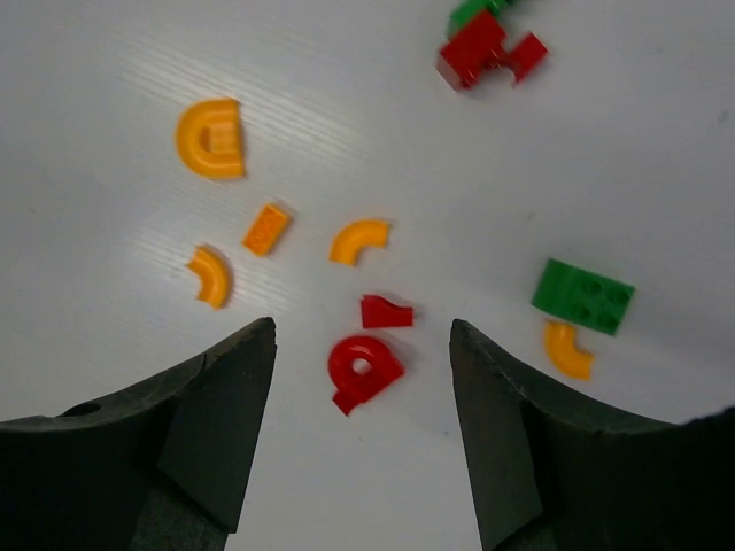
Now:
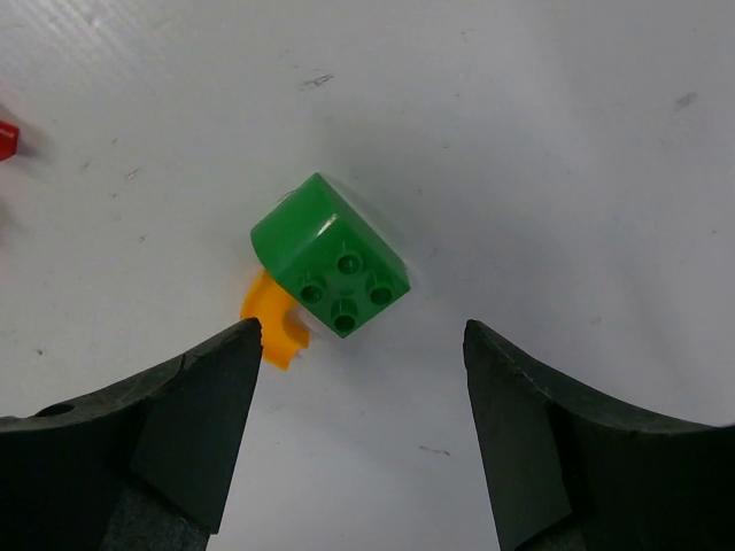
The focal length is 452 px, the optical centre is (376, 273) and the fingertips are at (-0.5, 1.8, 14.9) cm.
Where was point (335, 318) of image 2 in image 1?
[604, 322]
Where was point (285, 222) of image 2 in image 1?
[549, 285]
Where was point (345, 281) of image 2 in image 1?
[597, 300]
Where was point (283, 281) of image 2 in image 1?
[563, 315]
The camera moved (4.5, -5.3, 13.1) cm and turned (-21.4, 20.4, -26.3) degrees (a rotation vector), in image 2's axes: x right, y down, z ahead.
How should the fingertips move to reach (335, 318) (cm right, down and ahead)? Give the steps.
Match in image 1: (604, 322)
Lens distortion: small
Corrected for the turn = (604, 322) rotated by (21.4, -20.4, 26.3) degrees = (426, 211)
Disparity in y = 211 - 318 = -107 px
Pixels from centre = 211 - 273 = -62 px
Depth = (focal length * move down - pixels from centre * move ahead) / disparity = (452 * (-5.3) - (-62) * 13.1) / (-107) = (-2395.6 - (-812.2)) / (-107) = -1583.4 / (-107) = 14.8 cm
Right of the camera = (x - centre x) * depth / focal length = (335 - 376) * 14.8 / 452 = -1.3 cm
Down from the camera = (y - centre y) * depth / focal length = (318 - 273) * 14.8 / 452 = 1.5 cm
Offset = (right, down, depth) - fingertips = (-1.3, 1.5, 14.8) - (-0.5, 1.8, 14.9) = (-0.8, -0.3, -0.1) cm
Between the fingers? yes
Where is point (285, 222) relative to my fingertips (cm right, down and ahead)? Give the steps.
Match in image 1: (549, 285)
Lens distortion: small
Corrected for the turn = (549, 285) rotated by (21.4, -20.4, 26.3) degrees = (403, 158)
Disparity in x = 403 - 285 = 118 px
Pixels from centre = 403 - 376 = 27 px
Depth = (focal length * move right - pixels from centre * move ahead) / disparity = (452 * 4.5 - 27 * 13.1) / 118 = (2034 - 353.7) / 118 = 1680.3 / 118 = 14.2 cm
Right of the camera = (x - centre x) * depth / focal length = (285 - 376) * 14.2 / 452 = -2.9 cm
Down from the camera = (y - centre y) * depth / focal length = (222 - 273) * 14.2 / 452 = -1.6 cm
Offset = (right, down, depth) - fingertips = (-2.9, -1.6, 14.2) - (-0.5, 1.8, 14.9) = (-2.4, -3.4, -0.7) cm
Between the fingers? no
